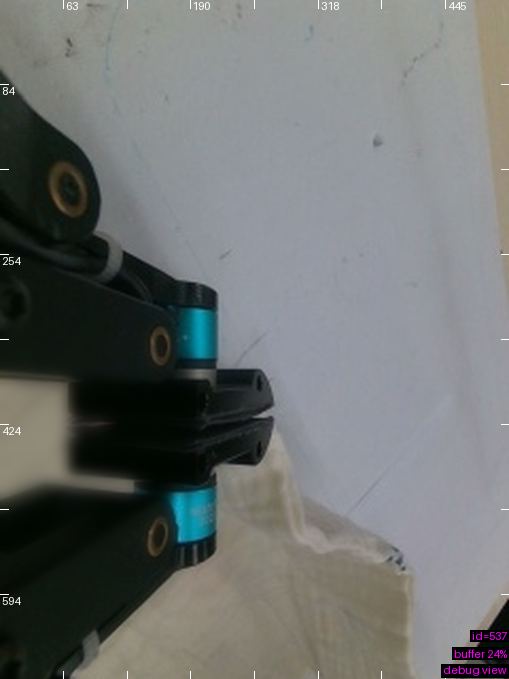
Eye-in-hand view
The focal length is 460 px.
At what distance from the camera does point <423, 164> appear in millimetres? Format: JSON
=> {"answer_mm": 254}
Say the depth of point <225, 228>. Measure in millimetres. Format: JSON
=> {"answer_mm": 191}
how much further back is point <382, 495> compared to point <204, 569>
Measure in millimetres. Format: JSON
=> {"answer_mm": 81}
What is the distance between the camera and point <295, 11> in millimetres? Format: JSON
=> {"answer_mm": 188}
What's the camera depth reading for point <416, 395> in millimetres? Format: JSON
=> {"answer_mm": 302}
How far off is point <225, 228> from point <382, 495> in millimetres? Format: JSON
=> {"answer_mm": 215}
